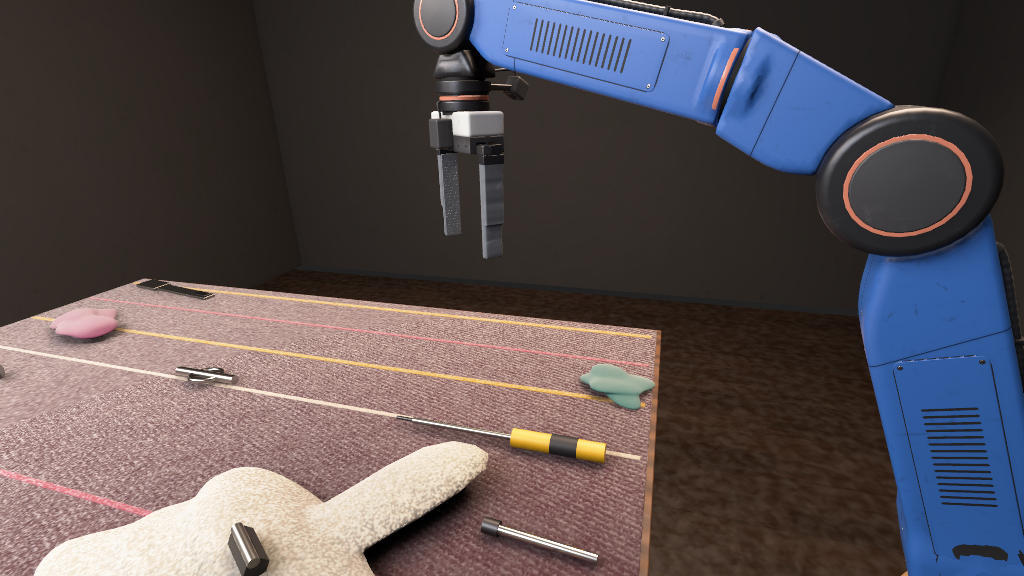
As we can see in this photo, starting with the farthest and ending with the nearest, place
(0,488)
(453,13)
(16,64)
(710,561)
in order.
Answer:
(16,64) > (710,561) > (0,488) > (453,13)

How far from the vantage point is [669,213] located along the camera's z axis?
3.054m

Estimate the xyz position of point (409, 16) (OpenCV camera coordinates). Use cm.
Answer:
(-65.0, -172.2, 310.8)

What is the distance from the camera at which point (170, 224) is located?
295.0 centimetres

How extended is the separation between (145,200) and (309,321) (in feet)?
7.597

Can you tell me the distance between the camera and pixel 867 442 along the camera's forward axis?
1.818 meters

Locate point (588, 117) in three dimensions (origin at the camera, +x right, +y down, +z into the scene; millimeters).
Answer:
(468, -1044, 3000)

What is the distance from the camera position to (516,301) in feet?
10.501

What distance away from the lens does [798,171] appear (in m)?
0.441

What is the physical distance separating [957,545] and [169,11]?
12.645ft

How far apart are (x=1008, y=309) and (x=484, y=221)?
502 mm

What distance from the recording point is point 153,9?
2754 millimetres

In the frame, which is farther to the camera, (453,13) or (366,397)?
(366,397)

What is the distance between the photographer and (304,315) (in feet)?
4.109

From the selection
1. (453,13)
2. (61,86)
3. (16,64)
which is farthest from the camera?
(61,86)

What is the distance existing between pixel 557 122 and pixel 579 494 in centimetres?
274.8

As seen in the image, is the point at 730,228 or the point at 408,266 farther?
the point at 408,266

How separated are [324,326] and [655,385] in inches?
30.50

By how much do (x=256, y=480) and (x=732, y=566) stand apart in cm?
128.9

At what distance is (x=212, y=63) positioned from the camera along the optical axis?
3.131 metres

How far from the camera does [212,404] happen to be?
883 mm

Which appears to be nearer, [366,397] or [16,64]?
[366,397]

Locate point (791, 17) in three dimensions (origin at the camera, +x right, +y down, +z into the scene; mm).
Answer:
(1448, -1401, 2538)
